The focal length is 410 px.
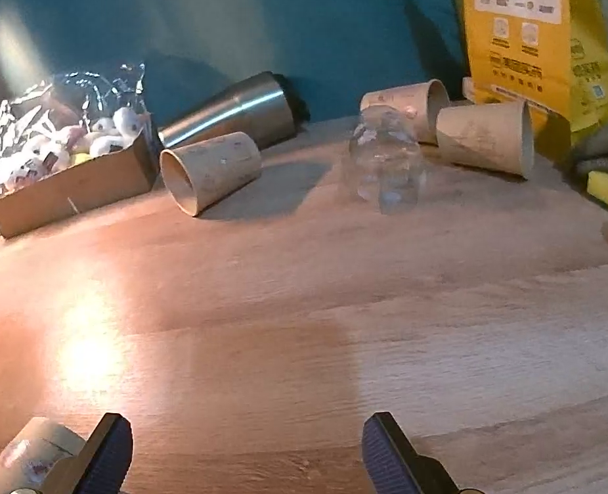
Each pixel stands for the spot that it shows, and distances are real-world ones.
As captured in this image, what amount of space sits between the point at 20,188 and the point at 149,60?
0.791ft

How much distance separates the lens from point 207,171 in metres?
0.366

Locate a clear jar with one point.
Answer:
[385,163]

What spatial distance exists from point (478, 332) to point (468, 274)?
0.049 m

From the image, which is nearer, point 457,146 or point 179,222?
point 457,146

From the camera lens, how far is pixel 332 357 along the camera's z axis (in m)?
0.221

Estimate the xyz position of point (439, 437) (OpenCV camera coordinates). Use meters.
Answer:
(0.067, 0.087, 0.169)

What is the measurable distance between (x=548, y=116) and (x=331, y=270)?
0.855 feet

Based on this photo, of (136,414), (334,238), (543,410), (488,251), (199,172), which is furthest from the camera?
(199,172)

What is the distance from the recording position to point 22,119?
43.7 cm

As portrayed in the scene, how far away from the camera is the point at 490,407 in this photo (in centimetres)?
17.5

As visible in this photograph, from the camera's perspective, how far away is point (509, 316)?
21.7 cm

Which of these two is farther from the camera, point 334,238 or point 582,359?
point 334,238

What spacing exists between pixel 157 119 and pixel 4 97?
241 mm

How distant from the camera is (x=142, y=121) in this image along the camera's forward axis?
0.481m

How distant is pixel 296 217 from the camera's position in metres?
0.344

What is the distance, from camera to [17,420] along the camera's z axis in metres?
0.215

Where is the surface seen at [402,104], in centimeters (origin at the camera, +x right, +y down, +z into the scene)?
(10.1, -14.4, 38.1)

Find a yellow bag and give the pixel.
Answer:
[526,12]

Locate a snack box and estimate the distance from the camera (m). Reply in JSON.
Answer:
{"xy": [69, 177], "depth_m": 0.428}

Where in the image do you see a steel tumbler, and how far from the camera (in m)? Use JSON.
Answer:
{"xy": [234, 108], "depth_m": 0.437}
